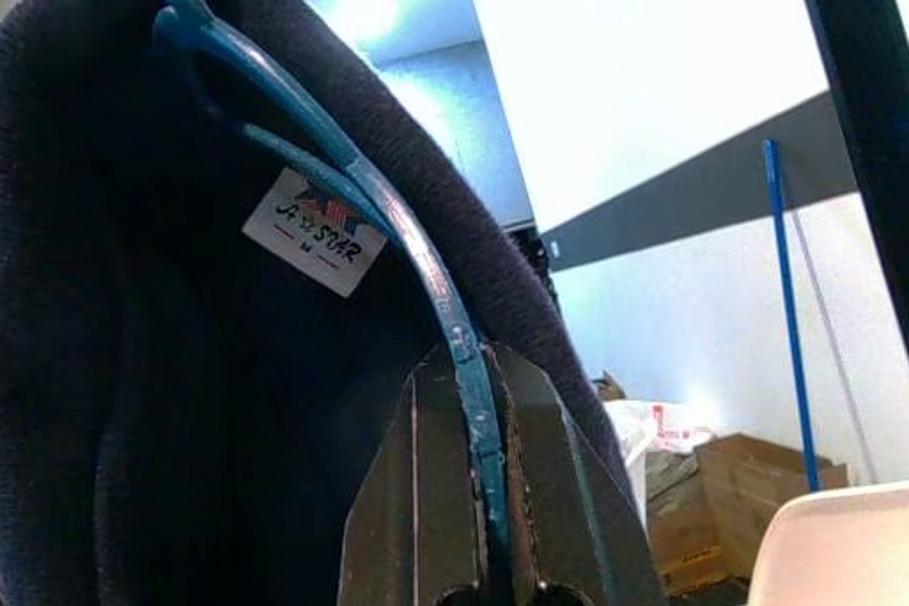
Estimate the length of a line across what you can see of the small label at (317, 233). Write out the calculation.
Real size ≈ 2.4 cm
Edge pixels: (264, 197), (368, 268)
Apparent size = √((368 − 264)² + (268 − 197)²) = 126 px
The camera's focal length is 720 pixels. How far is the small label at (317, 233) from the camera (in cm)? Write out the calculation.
Depth = focal length × real size / apparent size = 720 × 2.4 / 126 = 13.7 cm
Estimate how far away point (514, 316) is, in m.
0.105
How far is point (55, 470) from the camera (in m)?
0.119
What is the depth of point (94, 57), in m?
0.111
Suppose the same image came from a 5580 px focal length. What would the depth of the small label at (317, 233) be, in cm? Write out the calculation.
Depth = focal length × real size / apparent size = 5580 × 2.4 / 126 = 106.3 cm
